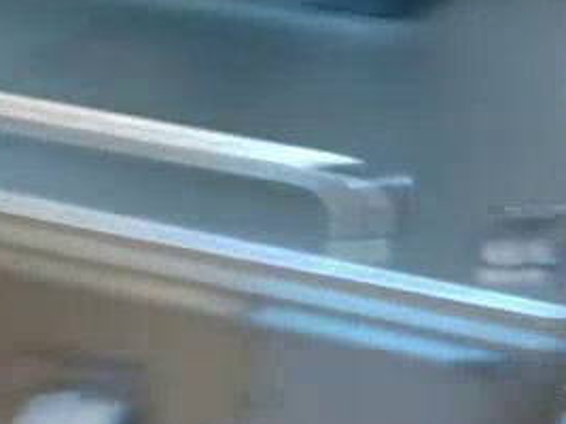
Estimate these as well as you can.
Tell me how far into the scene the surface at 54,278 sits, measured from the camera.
8.0 inches

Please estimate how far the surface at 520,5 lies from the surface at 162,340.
3.3 inches

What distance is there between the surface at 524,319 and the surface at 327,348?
1.2 inches

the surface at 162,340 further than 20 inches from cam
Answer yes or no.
no

